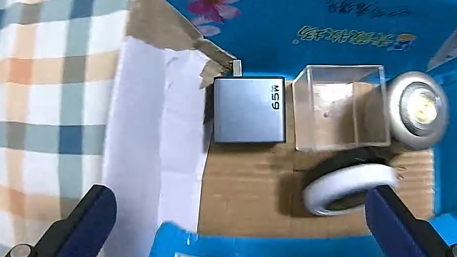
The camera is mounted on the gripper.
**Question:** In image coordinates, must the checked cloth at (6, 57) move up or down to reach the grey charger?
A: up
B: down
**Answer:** B: down

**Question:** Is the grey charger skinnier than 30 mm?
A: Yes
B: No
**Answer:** B: No

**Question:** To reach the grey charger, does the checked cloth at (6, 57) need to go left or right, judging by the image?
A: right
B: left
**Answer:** A: right

